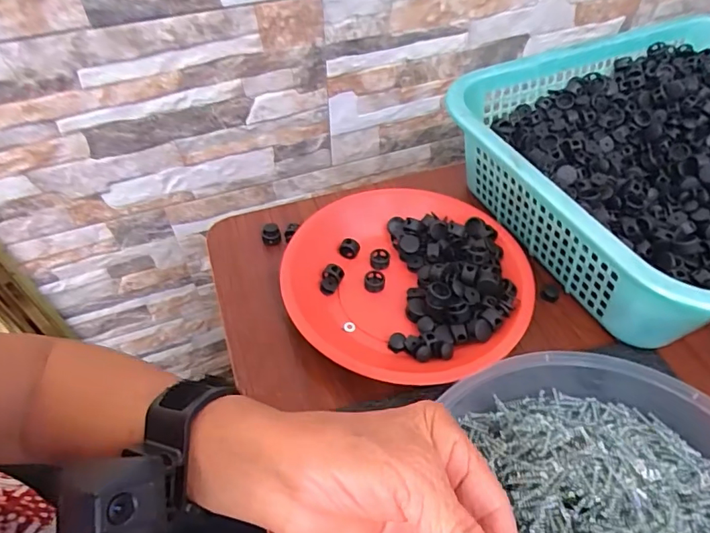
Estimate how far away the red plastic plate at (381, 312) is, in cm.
40.8
